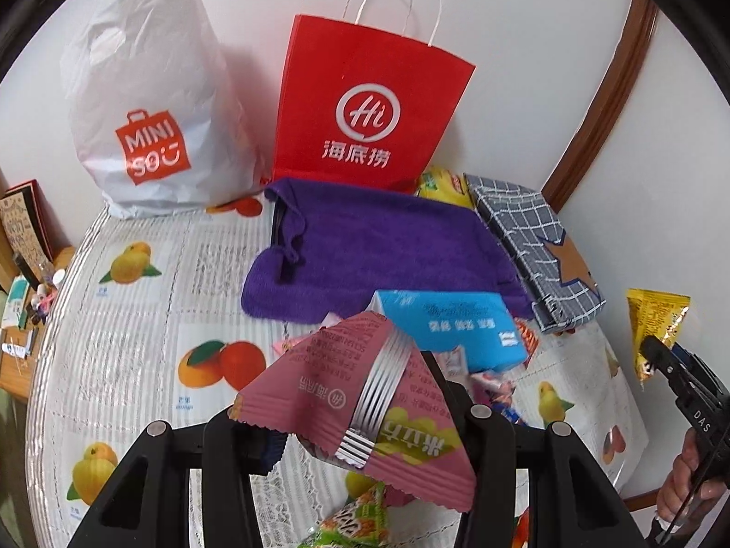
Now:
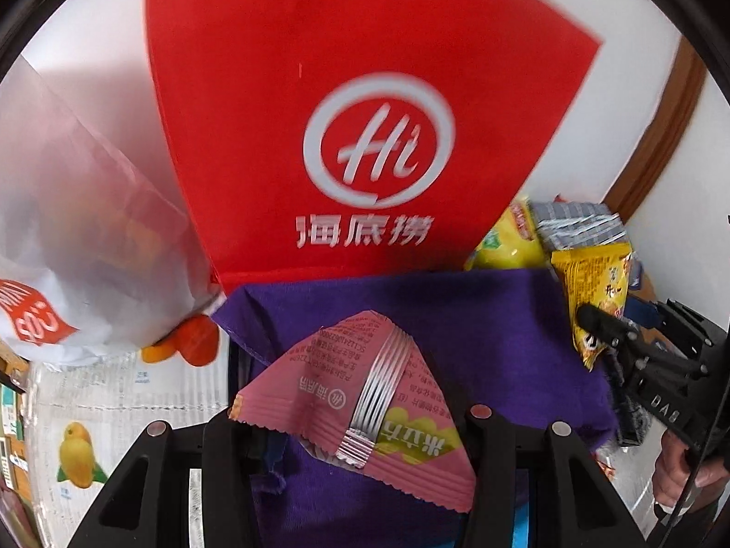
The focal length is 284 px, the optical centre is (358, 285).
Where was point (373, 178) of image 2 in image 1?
[363, 126]
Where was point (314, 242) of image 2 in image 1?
[330, 156]
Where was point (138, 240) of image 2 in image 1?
[241, 135]
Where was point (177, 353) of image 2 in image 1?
[234, 210]
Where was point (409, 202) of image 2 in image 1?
[378, 141]
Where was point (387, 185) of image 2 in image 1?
[369, 130]
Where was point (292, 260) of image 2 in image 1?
[317, 164]
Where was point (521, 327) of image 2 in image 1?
[449, 235]
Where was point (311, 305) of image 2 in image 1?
[321, 195]
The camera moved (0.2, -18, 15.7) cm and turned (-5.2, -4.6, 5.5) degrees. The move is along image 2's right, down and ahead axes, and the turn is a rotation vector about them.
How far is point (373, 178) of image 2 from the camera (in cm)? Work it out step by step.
In image 1: (363, 126)
Lens distortion: too large to triangulate
Depth by eye: about 15.7 cm
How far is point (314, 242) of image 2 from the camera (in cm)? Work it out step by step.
In image 1: (330, 156)
Lens distortion: too large to triangulate
Depth by eye: about 19.4 cm
